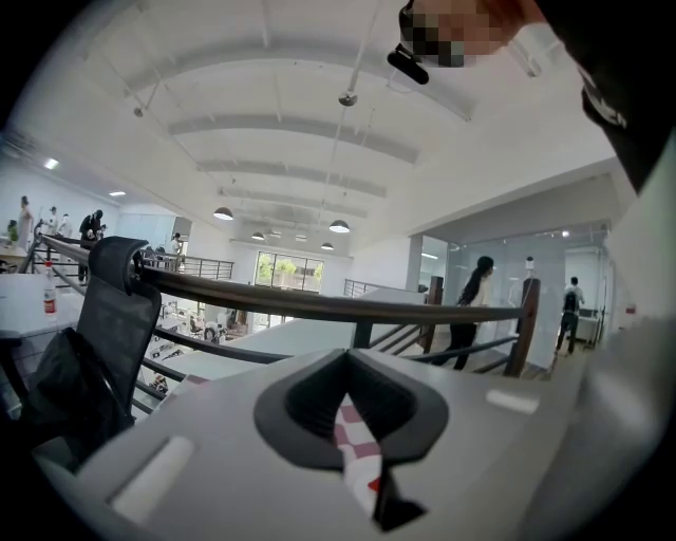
**Which one's nearer, the point at (310, 249) or the point at (344, 178)?**
point at (344, 178)

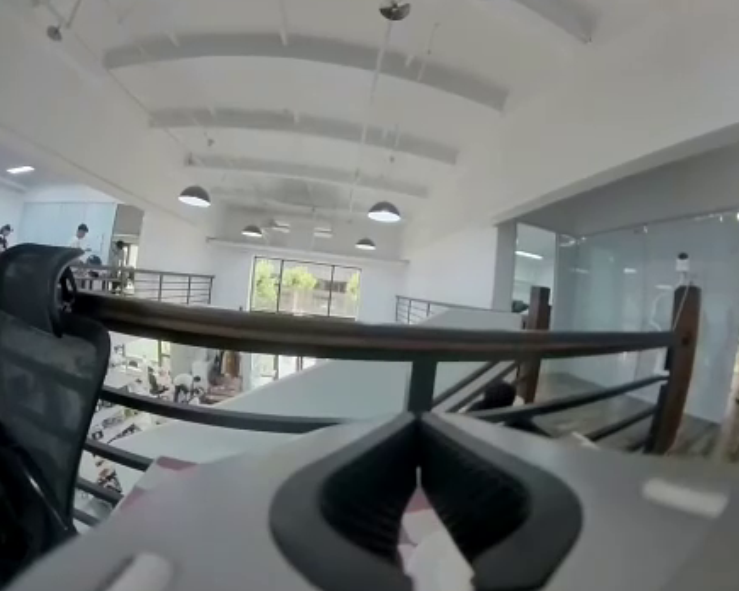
**Which one's nearer, the point at (525, 248) or the point at (225, 250)?**
point at (525, 248)

